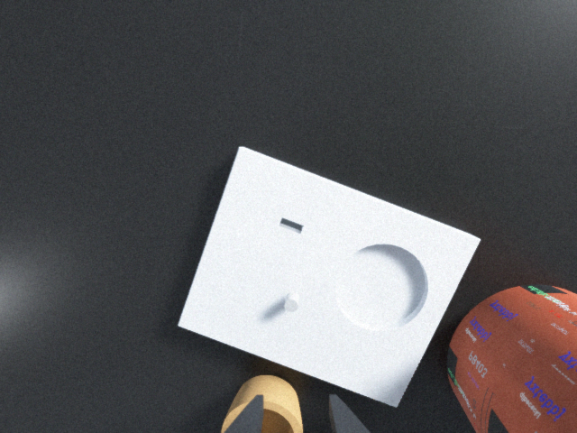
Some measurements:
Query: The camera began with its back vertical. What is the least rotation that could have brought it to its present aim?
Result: Approximately 80°
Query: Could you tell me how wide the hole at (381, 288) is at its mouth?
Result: Approximately 4.6 cm
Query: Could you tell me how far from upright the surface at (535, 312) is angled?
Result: Approximately 2°
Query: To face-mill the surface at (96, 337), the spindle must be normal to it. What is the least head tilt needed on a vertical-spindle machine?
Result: Approximately 0°
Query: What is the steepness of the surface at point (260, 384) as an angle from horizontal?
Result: Approximately 82°
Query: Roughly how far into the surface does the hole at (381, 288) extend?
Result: Approximately 0.5 cm
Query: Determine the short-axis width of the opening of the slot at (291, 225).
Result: Approximately 0.5 cm
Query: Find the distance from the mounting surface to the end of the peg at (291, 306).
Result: Approximately 0.9 cm
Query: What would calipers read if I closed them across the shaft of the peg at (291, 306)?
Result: Approximately 0.7 cm
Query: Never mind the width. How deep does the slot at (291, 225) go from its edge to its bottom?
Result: Approximately 0.8 cm
